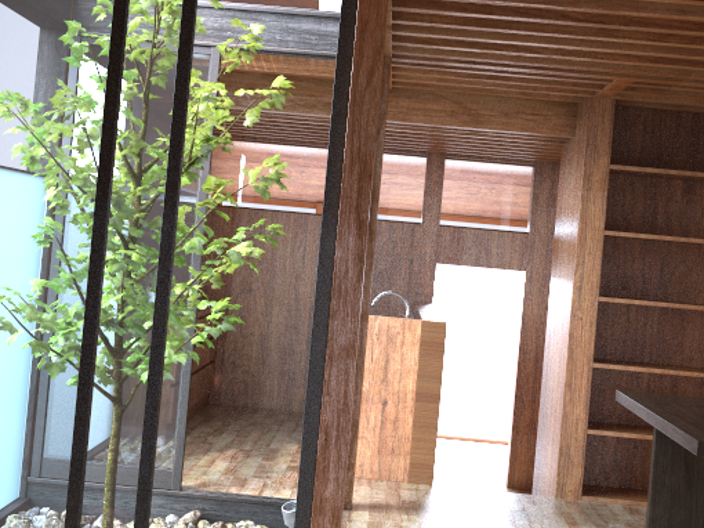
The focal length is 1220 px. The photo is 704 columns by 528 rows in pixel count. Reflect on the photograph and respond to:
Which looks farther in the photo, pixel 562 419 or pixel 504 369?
pixel 504 369

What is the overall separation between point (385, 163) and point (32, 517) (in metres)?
5.80

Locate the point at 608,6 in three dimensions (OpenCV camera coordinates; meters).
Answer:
(0.97, -0.97, 4.58)

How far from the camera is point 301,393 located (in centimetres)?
958

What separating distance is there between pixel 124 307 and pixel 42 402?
43 centimetres

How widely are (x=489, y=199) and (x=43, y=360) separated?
5.84m

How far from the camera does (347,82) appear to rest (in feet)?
13.7

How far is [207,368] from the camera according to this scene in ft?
30.1

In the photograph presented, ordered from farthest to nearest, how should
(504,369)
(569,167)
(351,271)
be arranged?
1. (504,369)
2. (569,167)
3. (351,271)

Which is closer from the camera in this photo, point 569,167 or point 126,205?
point 126,205

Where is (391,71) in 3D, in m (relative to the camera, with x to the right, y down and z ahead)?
(0.22, -1.05, 6.66)

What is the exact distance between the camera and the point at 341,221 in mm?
4118

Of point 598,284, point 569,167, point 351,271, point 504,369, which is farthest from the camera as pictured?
point 504,369

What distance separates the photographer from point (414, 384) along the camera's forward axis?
7059 mm

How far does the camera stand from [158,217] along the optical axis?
422cm

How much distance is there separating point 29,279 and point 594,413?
418 cm

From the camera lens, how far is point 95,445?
4236 mm

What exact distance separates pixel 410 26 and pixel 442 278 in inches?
253

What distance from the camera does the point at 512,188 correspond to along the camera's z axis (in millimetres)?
9564

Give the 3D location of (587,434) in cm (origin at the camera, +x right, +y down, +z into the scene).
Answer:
(141, 102, 740)

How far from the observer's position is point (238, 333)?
9585 mm

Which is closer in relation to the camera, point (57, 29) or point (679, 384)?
point (57, 29)

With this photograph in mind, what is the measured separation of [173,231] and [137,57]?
0.62 meters
